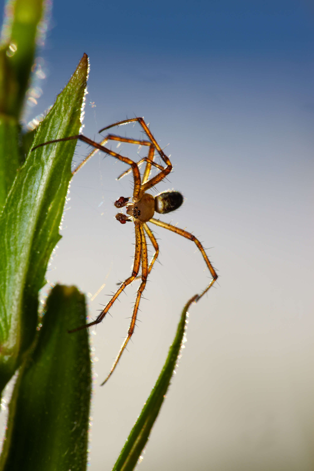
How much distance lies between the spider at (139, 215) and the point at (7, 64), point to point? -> Around 2.3 cm
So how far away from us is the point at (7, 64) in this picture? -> Around 2.5 cm
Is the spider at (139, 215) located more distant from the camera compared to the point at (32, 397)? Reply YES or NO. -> YES
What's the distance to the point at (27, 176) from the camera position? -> Around 2.4 cm
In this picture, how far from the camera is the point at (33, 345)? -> Around 2.4 cm
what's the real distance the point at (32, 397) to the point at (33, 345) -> Around 0.2 cm
